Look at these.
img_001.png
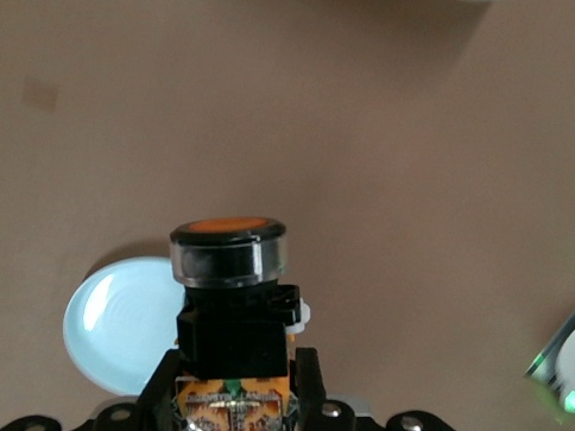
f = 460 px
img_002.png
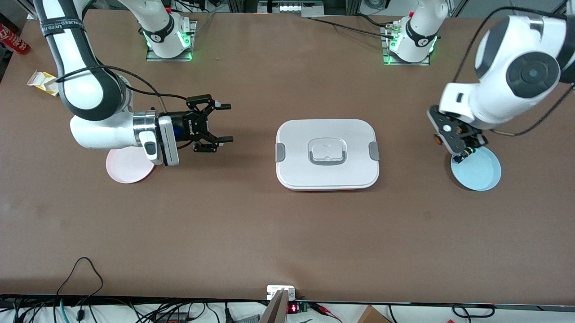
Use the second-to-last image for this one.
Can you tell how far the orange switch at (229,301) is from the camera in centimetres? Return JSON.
{"estimate_cm": 13.6}

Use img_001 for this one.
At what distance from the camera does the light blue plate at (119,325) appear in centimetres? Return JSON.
{"estimate_cm": 51.4}

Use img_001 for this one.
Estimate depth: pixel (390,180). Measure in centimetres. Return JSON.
{"estimate_cm": 47.7}

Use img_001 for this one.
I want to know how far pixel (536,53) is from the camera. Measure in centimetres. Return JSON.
{"estimate_cm": 43.9}

